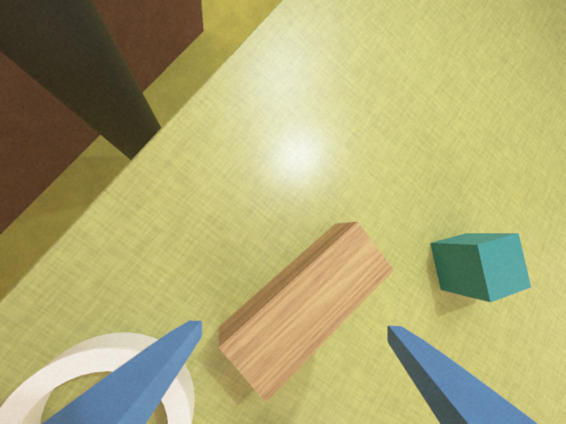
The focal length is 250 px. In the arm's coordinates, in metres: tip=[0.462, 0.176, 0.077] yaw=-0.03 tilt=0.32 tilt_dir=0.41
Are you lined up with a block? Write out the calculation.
Block: at (302, 306)
Spot straight below the gripper: (284, 318)
Gap right in the image: about 0.013 m
Gap up in the image: about 0.006 m
Image right, in the arm's axes = (cos(yaw), sin(yaw)) = (cos(-0.03), sin(-0.03)) = (1.000, -0.030)
Image up, in the arm's axes = (-sin(yaw), cos(yaw)) = (0.030, 1.000)
Move = gap right * image right + gap up * image up = 0.013 * (1.000, -0.030) + 0.006 * (0.030, 1.000) = (0.013, 0.006) m
Goal = tip + move = (0.462, 0.176) + (0.013, 0.006) = (0.475, 0.182) m
Length of the move = sqrt(0.013^2 + 0.006^2) = 0.014 m
Lined up (within 0.02 m)? 0.014 < 0.02, so yes
